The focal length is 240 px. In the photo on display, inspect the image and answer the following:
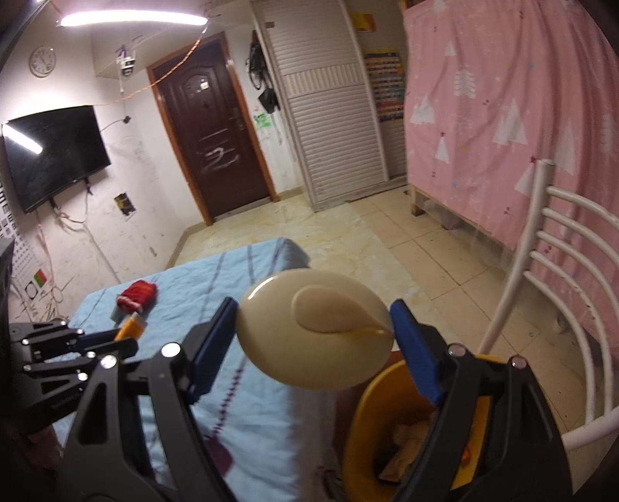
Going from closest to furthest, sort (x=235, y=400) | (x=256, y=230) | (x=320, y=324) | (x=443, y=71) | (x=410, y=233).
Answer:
(x=320, y=324)
(x=235, y=400)
(x=443, y=71)
(x=410, y=233)
(x=256, y=230)

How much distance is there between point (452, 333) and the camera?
2.857 feet

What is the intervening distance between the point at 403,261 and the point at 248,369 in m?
1.29

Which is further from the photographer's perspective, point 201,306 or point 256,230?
point 256,230

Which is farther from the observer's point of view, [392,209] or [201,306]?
[392,209]

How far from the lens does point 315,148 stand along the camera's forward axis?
6.012ft

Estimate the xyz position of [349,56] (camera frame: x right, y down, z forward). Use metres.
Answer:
(0.315, -1.583, 1.443)

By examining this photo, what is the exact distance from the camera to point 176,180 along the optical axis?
227.4 centimetres

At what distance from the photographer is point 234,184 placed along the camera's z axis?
2.50 meters

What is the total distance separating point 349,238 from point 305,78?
4.277 feet

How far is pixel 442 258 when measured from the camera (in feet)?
4.09

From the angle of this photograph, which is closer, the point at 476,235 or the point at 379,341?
the point at 379,341

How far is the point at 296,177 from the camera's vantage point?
255.1cm

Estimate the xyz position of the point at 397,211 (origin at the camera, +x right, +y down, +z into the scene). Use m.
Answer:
(0.700, -0.315, 1.795)

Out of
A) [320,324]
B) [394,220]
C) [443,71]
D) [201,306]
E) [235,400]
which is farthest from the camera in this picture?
[394,220]

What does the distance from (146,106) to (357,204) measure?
8.070 feet

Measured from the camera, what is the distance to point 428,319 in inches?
38.44

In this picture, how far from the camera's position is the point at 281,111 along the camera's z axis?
1.67 m

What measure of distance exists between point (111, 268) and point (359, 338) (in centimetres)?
175.3

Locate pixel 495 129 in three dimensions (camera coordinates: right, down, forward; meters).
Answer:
(0.847, -0.546, 0.731)

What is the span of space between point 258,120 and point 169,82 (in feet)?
3.77

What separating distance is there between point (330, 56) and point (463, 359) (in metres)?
2.10

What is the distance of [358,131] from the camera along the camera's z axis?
1.82 meters
